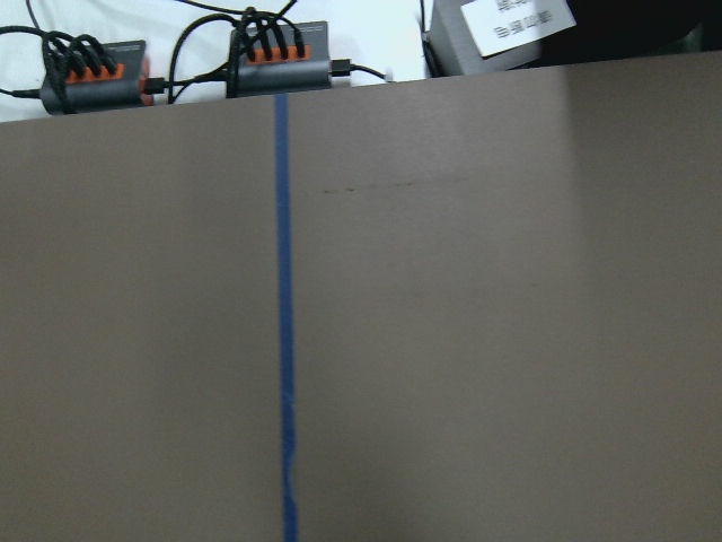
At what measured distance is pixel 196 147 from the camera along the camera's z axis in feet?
1.277

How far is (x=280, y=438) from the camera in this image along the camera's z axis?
0.359 metres

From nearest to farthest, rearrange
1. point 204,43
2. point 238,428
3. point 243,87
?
point 238,428, point 243,87, point 204,43

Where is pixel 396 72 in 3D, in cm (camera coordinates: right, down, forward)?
(3.1, -17.8, 47.4)

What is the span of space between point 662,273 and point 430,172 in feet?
0.580

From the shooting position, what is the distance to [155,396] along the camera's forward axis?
36.7 centimetres

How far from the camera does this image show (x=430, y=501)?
13.78 inches

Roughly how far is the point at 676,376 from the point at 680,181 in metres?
0.138

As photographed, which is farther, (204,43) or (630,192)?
(204,43)

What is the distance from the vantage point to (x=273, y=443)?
14.13 inches

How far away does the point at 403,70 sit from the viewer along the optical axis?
47.4 cm

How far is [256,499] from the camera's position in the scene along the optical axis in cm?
35.5

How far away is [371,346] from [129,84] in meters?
0.317

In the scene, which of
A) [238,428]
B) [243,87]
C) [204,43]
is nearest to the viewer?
[238,428]

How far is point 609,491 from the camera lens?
34.6 cm

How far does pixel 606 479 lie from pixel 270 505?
0.742ft

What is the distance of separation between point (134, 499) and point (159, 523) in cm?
2.4

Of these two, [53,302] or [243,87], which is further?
[243,87]

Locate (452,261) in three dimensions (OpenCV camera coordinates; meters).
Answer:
(0.064, -0.006, 0.371)

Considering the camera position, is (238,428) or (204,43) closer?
(238,428)

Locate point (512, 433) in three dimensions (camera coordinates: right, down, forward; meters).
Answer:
(0.102, 0.111, 0.354)

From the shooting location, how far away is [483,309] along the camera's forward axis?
0.365 meters

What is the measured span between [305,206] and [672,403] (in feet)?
0.944
